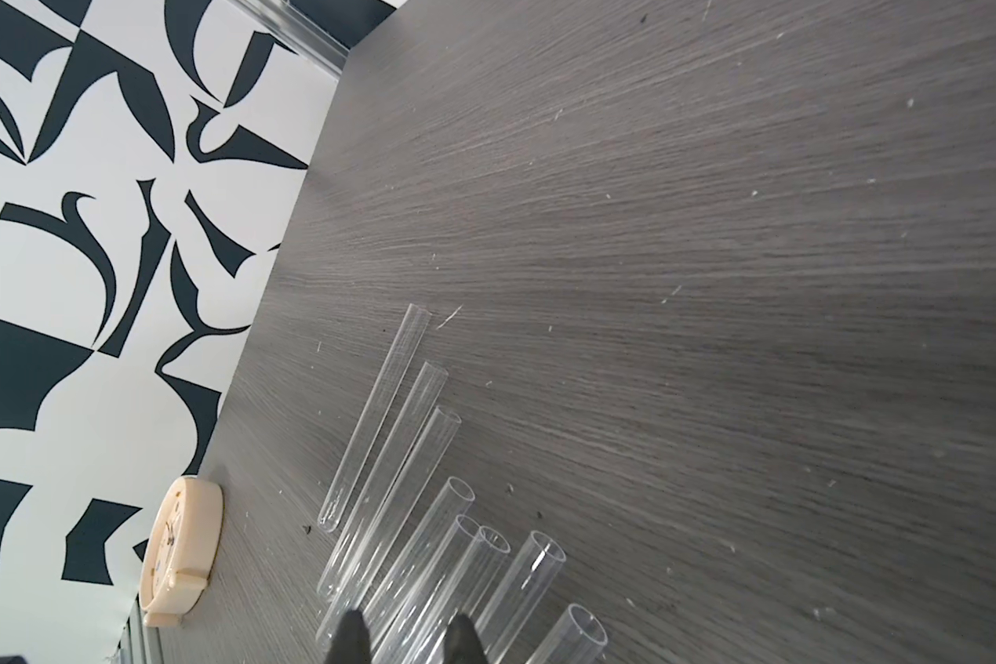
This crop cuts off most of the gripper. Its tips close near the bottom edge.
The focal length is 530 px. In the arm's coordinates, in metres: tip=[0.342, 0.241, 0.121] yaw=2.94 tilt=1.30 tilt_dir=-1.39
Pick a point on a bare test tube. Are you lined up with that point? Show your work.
Bare test tube: at (402, 347)
Going straight down, the gripper lands at: (429, 637)
Offset right in the picture ≈ -0.160 m
Offset up in the picture ≈ 0.194 m
Picture right, in the arm's axes = (cos(yaw), sin(yaw)) = (cos(2.94), sin(2.94)) = (-0.980, 0.200)
Picture up, in the arm's axes = (-sin(yaw), cos(yaw)) = (-0.200, -0.980)
Move = offset right * picture right + offset up * picture up = -0.160 * (-0.980, 0.200) + 0.194 * (-0.200, -0.980) = (0.118, -0.222) m
Goal = tip + move = (0.342, 0.241) + (0.118, -0.222) = (0.460, 0.019) m
Distance to move = sqrt(0.118^2 + (-0.222)^2) = 0.251 m
Lined up (within 0.02 m)? 0.251 >= 0.02, so no
